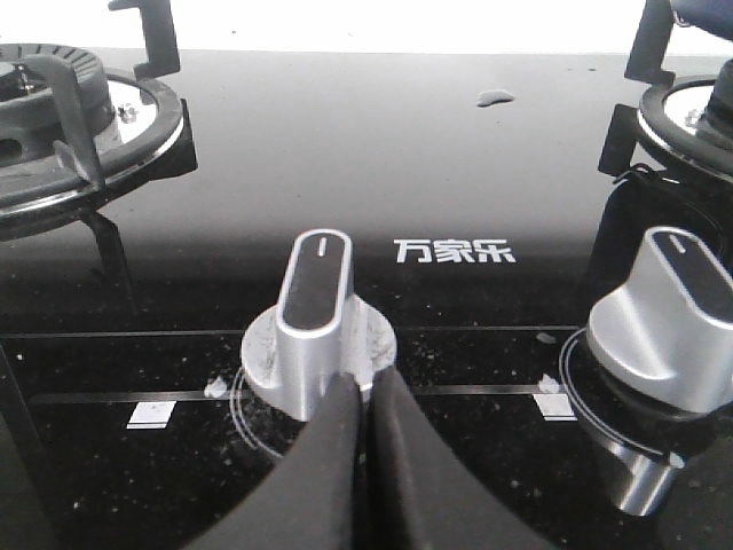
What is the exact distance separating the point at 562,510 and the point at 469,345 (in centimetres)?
6.0

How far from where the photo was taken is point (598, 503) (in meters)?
0.14

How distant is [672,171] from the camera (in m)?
0.30

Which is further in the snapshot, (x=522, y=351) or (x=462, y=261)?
(x=462, y=261)

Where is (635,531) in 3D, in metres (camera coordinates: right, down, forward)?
(0.065, 0.068, 0.139)

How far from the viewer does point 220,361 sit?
0.596ft

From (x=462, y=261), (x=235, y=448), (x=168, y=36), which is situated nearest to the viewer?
(x=235, y=448)

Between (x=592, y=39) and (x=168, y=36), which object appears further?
(x=592, y=39)

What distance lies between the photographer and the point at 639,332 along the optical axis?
163mm

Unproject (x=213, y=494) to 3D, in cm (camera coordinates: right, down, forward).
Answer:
(-3.9, 6.1, 14.4)

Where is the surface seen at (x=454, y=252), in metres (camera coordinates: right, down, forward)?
(0.036, 0.000, 0.234)

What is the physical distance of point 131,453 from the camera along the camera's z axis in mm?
154

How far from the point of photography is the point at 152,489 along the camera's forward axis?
0.14 meters

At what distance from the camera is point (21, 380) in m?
0.17

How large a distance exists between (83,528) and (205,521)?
0.03 m

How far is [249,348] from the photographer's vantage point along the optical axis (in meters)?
0.16

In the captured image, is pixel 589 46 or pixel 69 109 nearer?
pixel 69 109

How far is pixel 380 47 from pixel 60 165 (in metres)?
0.35

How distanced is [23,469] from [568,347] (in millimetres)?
164

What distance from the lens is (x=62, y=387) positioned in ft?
0.56

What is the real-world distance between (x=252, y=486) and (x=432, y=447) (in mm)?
87

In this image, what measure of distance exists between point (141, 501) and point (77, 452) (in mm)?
26

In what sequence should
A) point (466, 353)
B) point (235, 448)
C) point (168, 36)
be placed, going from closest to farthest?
point (235, 448), point (466, 353), point (168, 36)
